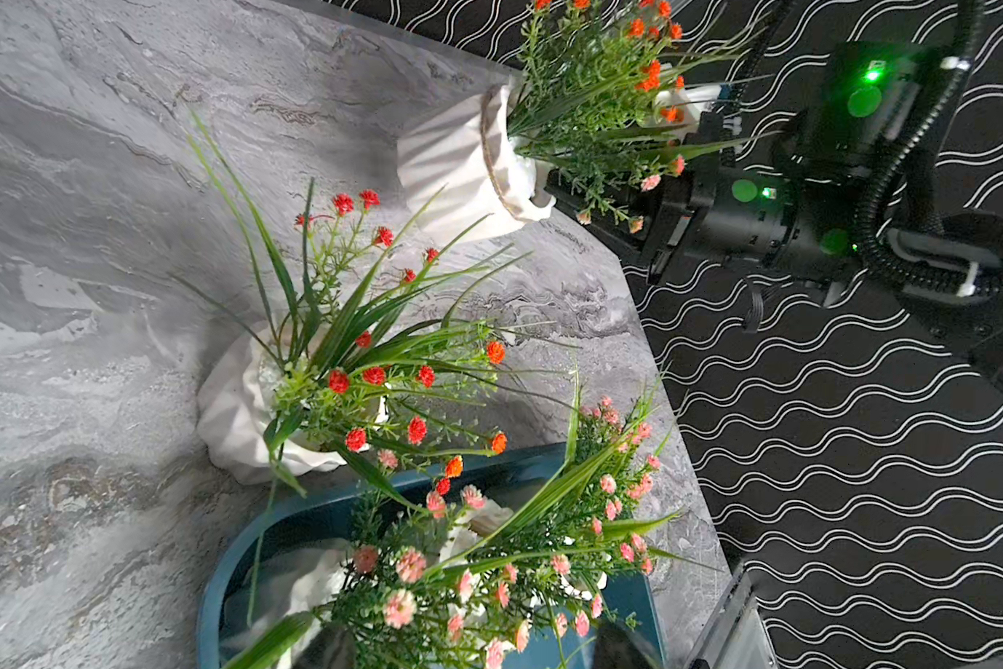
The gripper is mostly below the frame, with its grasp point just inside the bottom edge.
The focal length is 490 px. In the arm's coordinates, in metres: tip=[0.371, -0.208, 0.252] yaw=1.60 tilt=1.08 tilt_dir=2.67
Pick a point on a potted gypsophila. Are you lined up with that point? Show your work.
Potted gypsophila: pixel (595, 116)
Going straight down, the gripper lands at: (259, 639)
Offset right in the image ≈ 0.122 m
Offset up in the image ≈ 0.264 m
Image right, in the arm's axes = (cos(yaw), sin(yaw)) = (cos(1.60), sin(1.60)) = (-0.029, 1.000)
Image up, in the arm's axes = (-sin(yaw), cos(yaw)) = (-1.000, -0.029)
Move = offset right × image right + offset up × image up = 0.122 × (-0.029, 1.000) + 0.264 × (-1.000, -0.029) = (-0.268, 0.114) m
New position = tip + move = (0.371, -0.208) + (-0.268, 0.114) = (0.103, -0.094) m
Distance to move = √((-0.268)² + 0.114²) = 0.291 m
Lined up (within 0.02 m)? 0.291 ≥ 0.02, so no
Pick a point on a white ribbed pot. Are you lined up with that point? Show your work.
White ribbed pot: pixel (464, 174)
Going straight down, the gripper lands at: (259, 639)
Offset right in the image ≈ 0.087 m
Offset up in the image ≈ 0.259 m
Image right, in the arm's axes = (cos(yaw), sin(yaw)) = (cos(1.60), sin(1.60)) = (-0.029, 1.000)
Image up, in the arm's axes = (-sin(yaw), cos(yaw)) = (-1.000, -0.029)
Move = offset right × image right + offset up × image up = 0.087 × (-0.029, 1.000) + 0.259 × (-1.000, -0.029) = (-0.262, 0.079) m
New position = tip + move = (0.371, -0.208) + (-0.262, 0.079) = (0.109, -0.129) m
Distance to move = √((-0.262)² + 0.079²) = 0.274 m
Lined up (within 0.02 m)? 0.274 ≥ 0.02, so no
